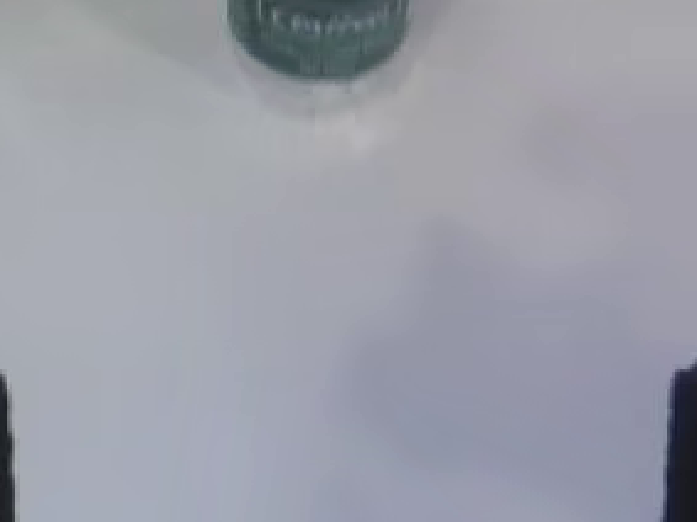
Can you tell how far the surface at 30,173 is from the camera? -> Approx. 38.1 centimetres
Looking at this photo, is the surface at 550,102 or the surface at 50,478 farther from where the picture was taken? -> The surface at 550,102
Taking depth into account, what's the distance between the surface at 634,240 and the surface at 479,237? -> Approx. 4.8 centimetres
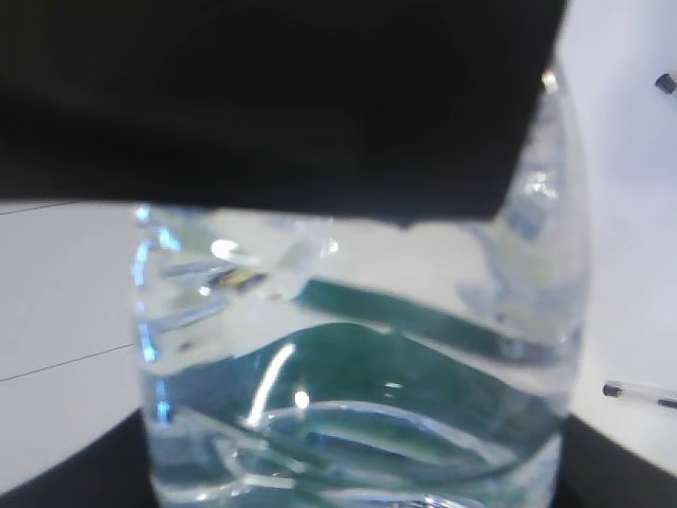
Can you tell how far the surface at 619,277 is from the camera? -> Approx. 32.4 centimetres
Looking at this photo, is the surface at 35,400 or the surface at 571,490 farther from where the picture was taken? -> The surface at 35,400
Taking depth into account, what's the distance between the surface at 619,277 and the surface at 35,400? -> Approx. 98.5 centimetres
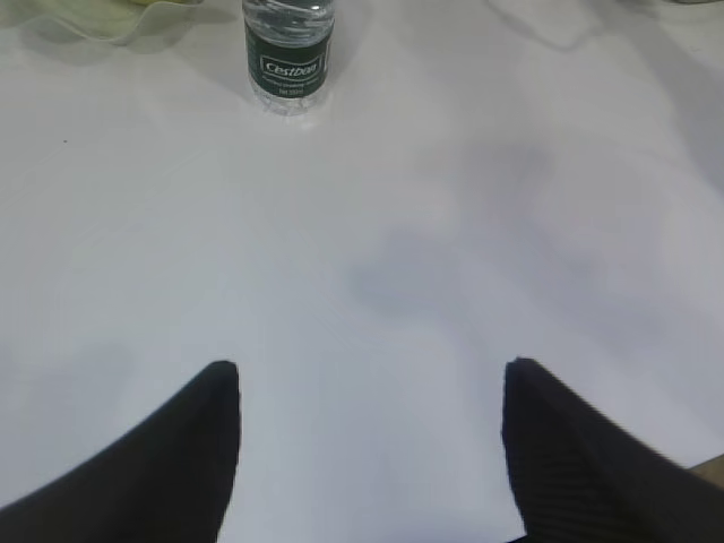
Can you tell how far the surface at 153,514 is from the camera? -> Approx. 7.6 centimetres
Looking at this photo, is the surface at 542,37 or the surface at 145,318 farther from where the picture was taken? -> The surface at 542,37
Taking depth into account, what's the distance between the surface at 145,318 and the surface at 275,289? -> Approx. 8.5 centimetres
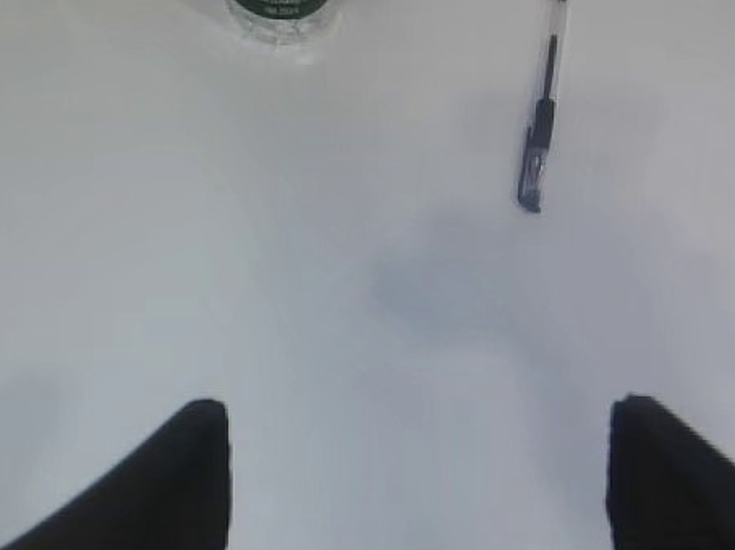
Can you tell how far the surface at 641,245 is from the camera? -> Approx. 41.5 centimetres
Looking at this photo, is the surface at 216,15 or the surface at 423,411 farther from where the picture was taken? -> The surface at 216,15
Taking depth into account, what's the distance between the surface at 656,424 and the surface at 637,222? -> Approx. 33.5 centimetres
